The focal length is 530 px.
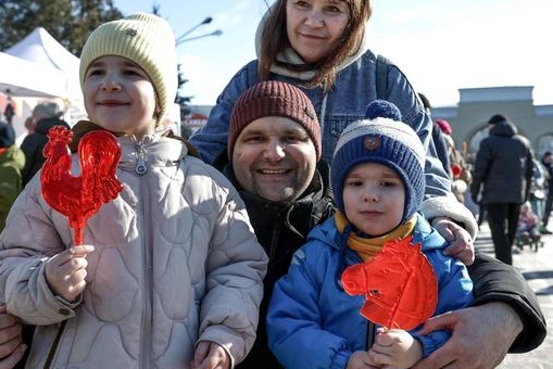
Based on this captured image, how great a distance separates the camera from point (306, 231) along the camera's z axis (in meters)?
1.88

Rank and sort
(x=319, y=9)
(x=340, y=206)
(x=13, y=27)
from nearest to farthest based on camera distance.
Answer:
1. (x=340, y=206)
2. (x=319, y=9)
3. (x=13, y=27)

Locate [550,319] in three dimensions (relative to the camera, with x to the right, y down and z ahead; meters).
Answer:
(2.86, 1.41, 5.61)

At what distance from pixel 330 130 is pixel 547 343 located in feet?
13.1

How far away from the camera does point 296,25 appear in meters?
2.12

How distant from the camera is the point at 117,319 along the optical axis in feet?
4.70

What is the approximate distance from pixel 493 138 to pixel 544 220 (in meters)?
7.20

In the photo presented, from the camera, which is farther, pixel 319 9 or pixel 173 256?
pixel 319 9

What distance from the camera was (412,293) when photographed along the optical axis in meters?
1.39

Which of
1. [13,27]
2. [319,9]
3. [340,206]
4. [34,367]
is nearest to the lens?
[34,367]

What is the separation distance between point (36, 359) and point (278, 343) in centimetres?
69

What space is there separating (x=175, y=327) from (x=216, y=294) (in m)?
0.15

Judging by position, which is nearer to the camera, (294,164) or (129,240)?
(129,240)

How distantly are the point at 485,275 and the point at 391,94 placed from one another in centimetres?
82

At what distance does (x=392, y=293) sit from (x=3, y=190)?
5183 mm

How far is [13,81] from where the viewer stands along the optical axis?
21.2 ft

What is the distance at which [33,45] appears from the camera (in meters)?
9.75

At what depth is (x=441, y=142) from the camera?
432cm

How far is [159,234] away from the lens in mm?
1505

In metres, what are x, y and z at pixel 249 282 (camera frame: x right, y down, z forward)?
(-0.08, 0.30, 1.58)

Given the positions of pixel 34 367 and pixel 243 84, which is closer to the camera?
pixel 34 367

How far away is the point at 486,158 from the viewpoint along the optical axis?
7.94m

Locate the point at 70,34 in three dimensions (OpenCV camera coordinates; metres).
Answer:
(-11.87, -8.66, 29.83)
